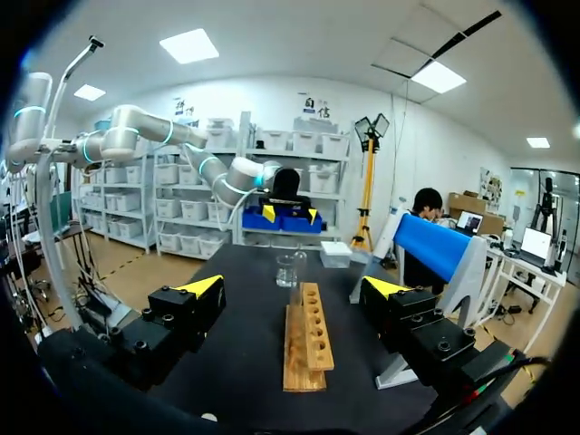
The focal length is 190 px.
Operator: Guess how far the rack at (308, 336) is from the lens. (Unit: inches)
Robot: About 9.9 in.
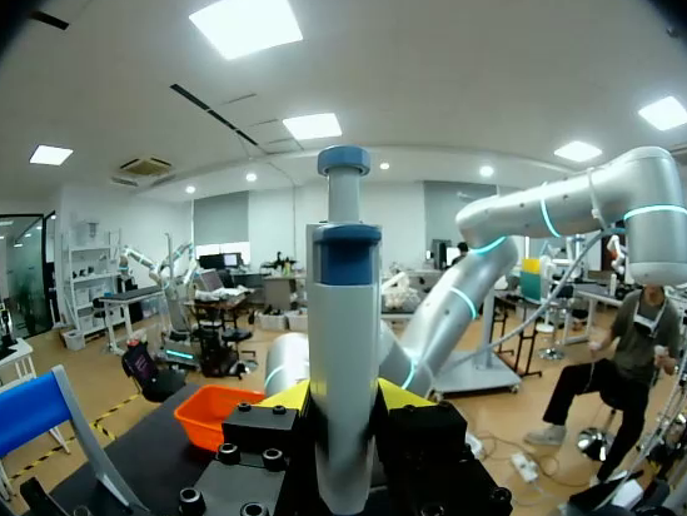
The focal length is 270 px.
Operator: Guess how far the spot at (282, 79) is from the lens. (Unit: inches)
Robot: About 74.1 in.
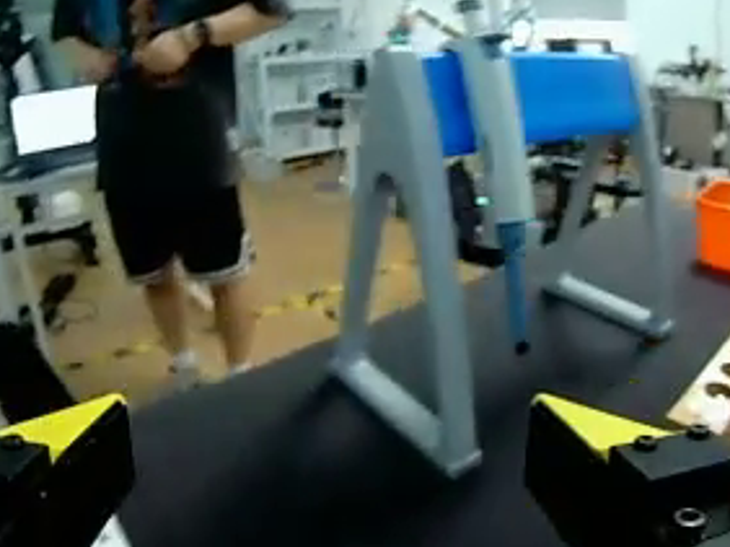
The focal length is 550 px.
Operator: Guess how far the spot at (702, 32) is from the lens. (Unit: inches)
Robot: About 166.4 in.
